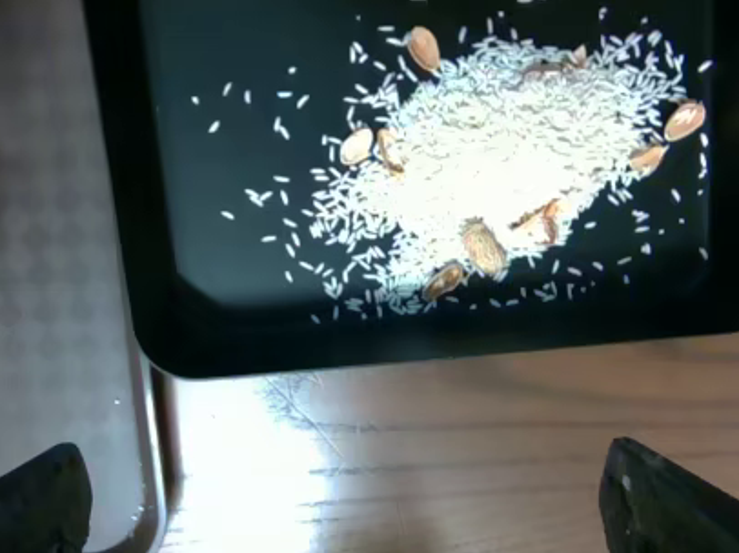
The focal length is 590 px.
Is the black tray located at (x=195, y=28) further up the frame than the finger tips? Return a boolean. True
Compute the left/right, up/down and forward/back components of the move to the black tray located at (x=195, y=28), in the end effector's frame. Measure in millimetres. left 62 / up 63 / forward 208
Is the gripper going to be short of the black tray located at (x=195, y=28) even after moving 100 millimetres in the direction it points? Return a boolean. True
